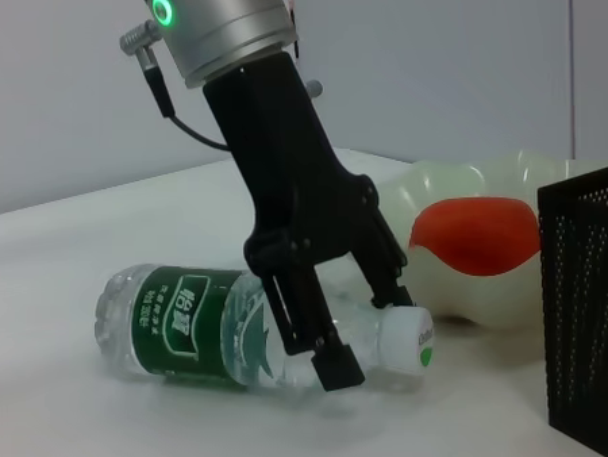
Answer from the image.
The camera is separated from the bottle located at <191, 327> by 16.1 in.
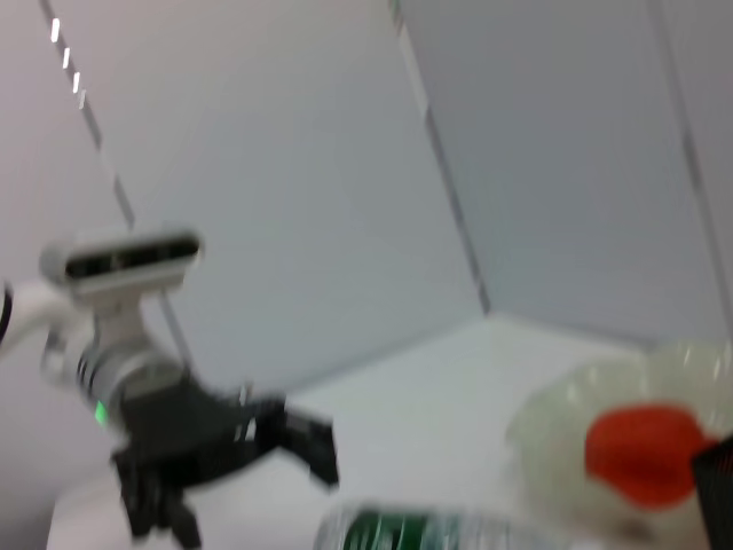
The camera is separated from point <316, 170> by 34.7 in.
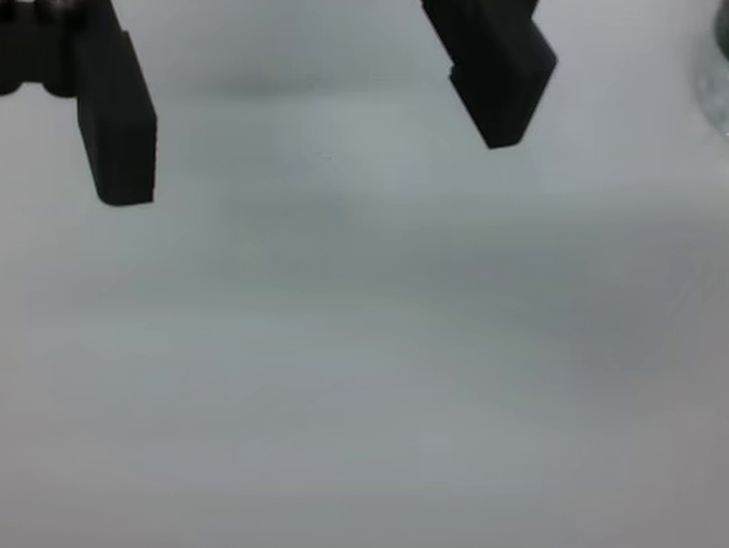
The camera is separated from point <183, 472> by 9.8 in.
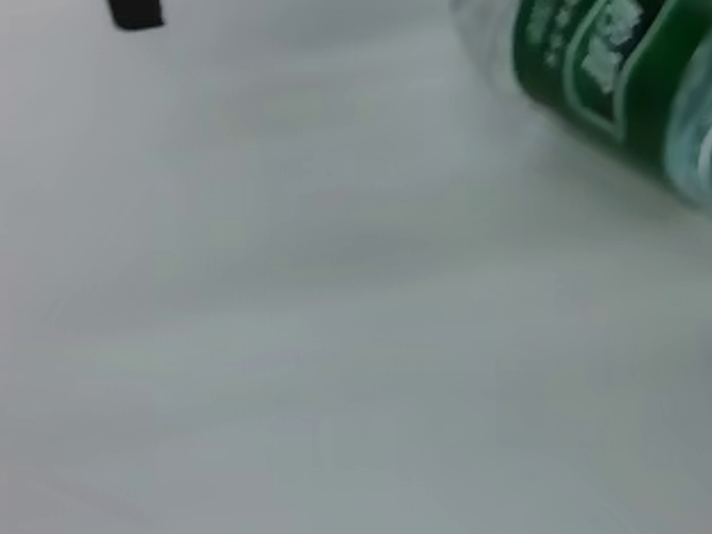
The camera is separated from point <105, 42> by 17.6 in.
